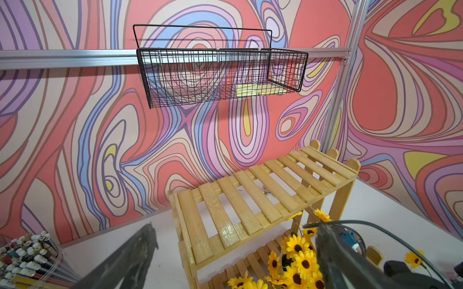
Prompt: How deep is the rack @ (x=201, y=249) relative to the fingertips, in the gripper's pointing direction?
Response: ~41 mm

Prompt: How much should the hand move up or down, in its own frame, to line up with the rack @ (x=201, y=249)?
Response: 81 mm down

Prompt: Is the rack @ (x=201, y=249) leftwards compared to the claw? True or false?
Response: true

